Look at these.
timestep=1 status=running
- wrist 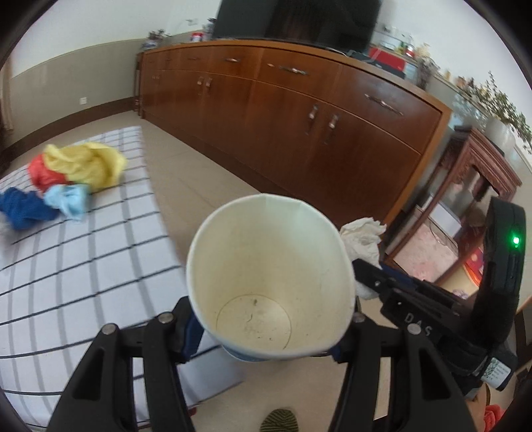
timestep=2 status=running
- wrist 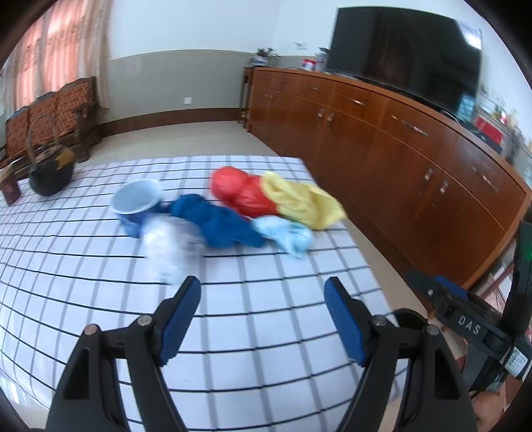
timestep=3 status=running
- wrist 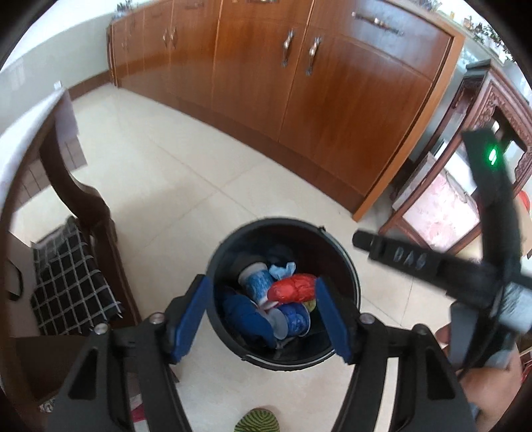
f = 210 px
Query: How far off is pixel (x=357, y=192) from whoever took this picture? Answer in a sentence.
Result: From where the picture was taken, pixel (x=357, y=192) is about 25.5in away.
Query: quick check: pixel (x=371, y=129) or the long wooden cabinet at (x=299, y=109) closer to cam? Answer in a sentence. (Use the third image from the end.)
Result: Of pixel (x=371, y=129) and the long wooden cabinet at (x=299, y=109), the camera is closer to pixel (x=371, y=129).
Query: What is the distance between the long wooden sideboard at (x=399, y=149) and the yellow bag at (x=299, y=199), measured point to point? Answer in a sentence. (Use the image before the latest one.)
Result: Taking depth into account, the long wooden sideboard at (x=399, y=149) and the yellow bag at (x=299, y=199) are 32.4in apart.
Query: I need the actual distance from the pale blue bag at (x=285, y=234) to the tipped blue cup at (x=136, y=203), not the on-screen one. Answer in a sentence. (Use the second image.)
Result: Going straight from the pale blue bag at (x=285, y=234) to the tipped blue cup at (x=136, y=203) covers 8.9in.
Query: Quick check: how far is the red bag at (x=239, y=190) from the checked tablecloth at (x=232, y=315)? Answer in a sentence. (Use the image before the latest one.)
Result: The real-world distance between the red bag at (x=239, y=190) and the checked tablecloth at (x=232, y=315) is approximately 6.4in.
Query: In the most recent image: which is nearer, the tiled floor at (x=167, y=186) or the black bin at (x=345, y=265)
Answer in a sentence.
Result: Between the tiled floor at (x=167, y=186) and the black bin at (x=345, y=265), the one more in the foreground is the black bin.
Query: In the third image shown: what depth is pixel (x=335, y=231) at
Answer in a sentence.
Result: The distance between the lens and pixel (x=335, y=231) is 26.4in.
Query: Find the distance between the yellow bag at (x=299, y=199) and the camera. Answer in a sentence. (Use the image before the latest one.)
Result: The yellow bag at (x=299, y=199) has a depth from the camera of 10.0in.
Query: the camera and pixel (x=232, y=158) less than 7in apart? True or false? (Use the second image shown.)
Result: False.
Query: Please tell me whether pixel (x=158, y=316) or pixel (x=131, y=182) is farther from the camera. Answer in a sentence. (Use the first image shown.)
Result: Checking pixel (x=158, y=316) against pixel (x=131, y=182), the farther from the camera turns out to be pixel (x=131, y=182).
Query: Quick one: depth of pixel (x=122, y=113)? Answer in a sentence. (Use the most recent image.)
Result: Pixel (x=122, y=113) has a depth from the camera of 38.7in.
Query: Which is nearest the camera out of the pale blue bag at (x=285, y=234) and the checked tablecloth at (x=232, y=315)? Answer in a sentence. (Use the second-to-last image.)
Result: Of the pale blue bag at (x=285, y=234) and the checked tablecloth at (x=232, y=315), nearest the camera position is the checked tablecloth.
